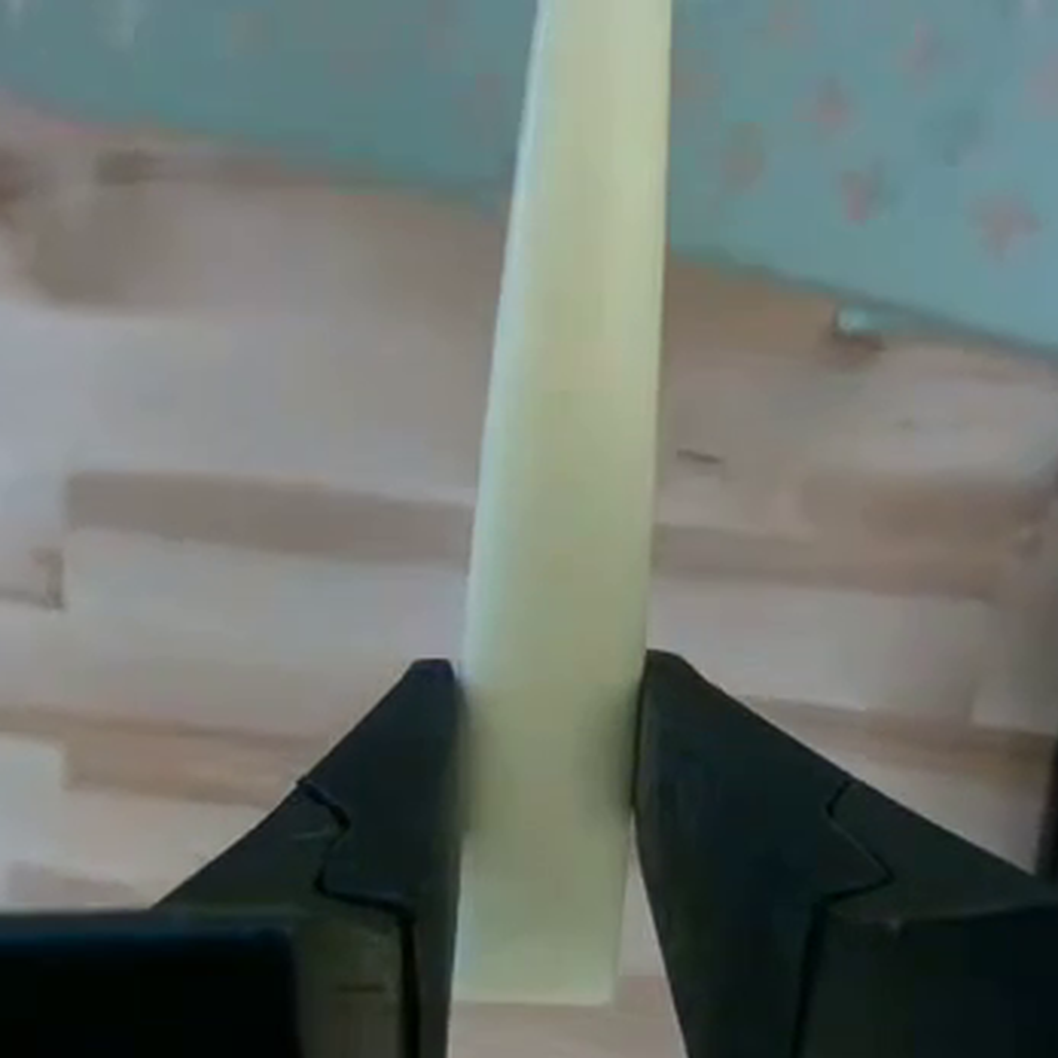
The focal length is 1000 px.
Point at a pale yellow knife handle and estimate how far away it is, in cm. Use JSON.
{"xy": [568, 458], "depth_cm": 10.0}
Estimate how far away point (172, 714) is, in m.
0.296
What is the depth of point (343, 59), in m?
0.123
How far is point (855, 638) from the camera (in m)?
0.256
